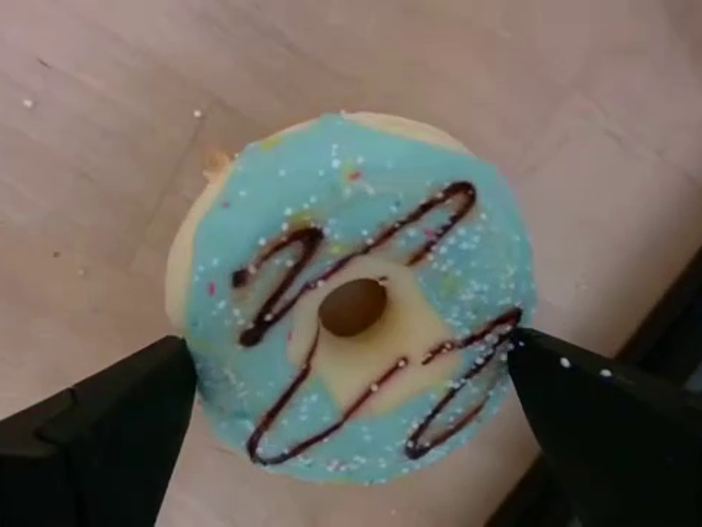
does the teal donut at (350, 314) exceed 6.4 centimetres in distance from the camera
Yes.
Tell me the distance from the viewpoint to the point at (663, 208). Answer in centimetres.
14.1
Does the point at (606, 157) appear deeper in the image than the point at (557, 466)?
Yes.
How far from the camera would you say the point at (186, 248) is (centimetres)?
9.3
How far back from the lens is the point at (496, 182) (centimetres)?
10.4
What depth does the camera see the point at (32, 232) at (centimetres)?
10.3
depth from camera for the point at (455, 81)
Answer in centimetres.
11.6
